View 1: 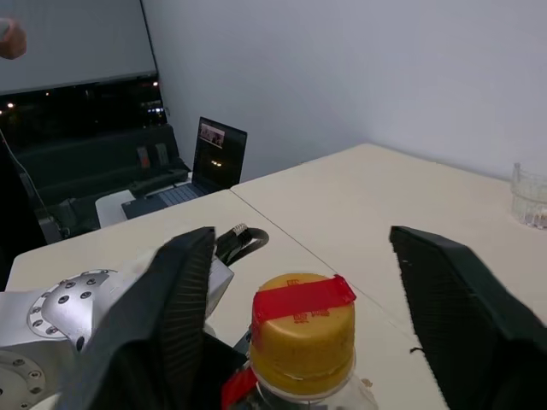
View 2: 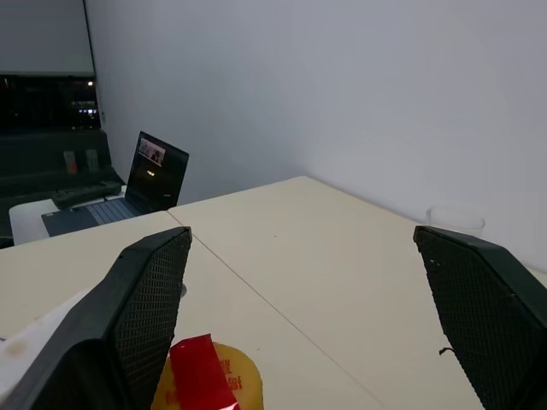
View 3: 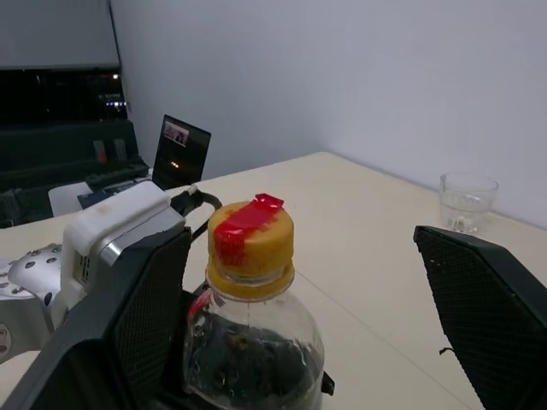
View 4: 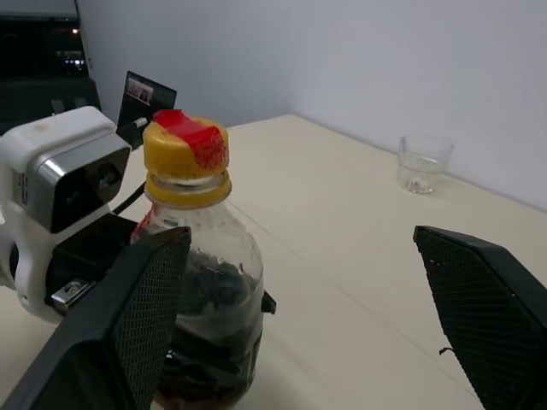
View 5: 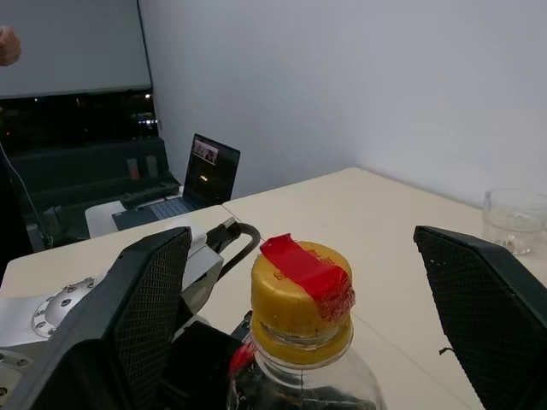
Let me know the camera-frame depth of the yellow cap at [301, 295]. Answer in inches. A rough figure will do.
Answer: 3 inches
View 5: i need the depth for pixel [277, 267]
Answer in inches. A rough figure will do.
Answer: 3 inches
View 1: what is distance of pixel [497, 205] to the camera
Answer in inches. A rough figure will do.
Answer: 20 inches
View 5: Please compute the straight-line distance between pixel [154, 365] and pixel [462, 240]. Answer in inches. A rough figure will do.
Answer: 3 inches
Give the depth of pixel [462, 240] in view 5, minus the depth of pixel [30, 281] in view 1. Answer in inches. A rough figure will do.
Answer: -14 inches
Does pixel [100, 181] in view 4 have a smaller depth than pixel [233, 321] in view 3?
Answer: no
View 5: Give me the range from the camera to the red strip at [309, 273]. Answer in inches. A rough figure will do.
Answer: 3 inches
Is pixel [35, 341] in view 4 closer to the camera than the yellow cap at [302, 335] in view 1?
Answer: no
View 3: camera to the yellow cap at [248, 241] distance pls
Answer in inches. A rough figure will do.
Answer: 4 inches
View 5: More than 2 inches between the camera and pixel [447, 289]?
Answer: yes
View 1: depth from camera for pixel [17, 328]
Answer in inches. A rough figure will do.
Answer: 8 inches
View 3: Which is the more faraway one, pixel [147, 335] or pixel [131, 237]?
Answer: pixel [131, 237]
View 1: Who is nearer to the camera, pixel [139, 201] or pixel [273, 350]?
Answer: pixel [273, 350]
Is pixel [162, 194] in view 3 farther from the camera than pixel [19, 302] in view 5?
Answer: no
